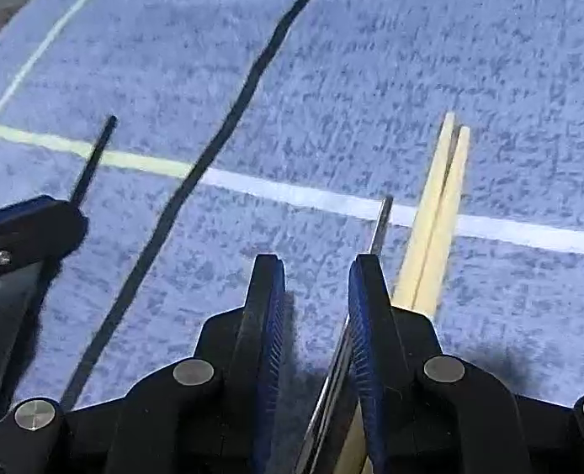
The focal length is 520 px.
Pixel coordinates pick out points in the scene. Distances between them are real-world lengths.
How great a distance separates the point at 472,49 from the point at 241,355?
14.4cm

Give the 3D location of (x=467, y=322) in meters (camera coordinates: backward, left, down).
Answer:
(-0.129, -0.045, 0.023)

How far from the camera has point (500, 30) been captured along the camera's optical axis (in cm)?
17.4

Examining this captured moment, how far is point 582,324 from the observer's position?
0.383 ft

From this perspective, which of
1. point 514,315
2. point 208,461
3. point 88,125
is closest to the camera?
point 208,461

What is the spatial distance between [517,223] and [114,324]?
12.8 centimetres

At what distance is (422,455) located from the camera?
7.0 cm

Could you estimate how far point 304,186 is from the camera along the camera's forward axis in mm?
168

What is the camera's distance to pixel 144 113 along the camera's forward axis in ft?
0.698

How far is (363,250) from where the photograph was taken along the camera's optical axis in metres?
0.150

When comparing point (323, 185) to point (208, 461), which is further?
point (323, 185)

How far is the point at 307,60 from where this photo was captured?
197mm

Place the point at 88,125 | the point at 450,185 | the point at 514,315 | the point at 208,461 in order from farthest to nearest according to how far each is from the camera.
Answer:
the point at 88,125 → the point at 450,185 → the point at 514,315 → the point at 208,461

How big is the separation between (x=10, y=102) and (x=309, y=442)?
0.242 meters

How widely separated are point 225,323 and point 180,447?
32mm

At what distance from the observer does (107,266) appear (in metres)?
0.177

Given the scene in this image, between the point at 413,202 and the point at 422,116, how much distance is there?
0.034m

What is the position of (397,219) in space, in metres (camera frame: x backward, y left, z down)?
(-0.151, -0.031, -0.005)

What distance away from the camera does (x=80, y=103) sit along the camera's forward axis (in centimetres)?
23.1

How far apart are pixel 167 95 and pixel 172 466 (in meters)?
0.180

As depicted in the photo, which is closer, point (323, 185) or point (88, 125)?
point (323, 185)

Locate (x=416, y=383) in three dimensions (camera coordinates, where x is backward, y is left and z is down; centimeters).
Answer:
(-8.0, -2.0, 2.4)
